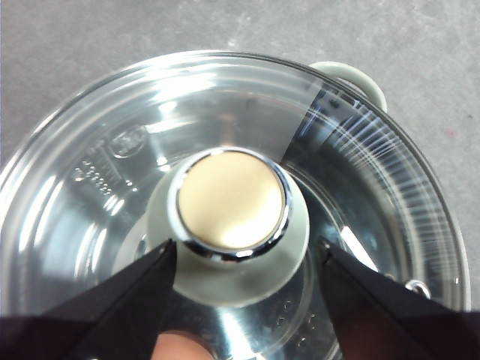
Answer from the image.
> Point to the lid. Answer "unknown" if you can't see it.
column 360, row 172
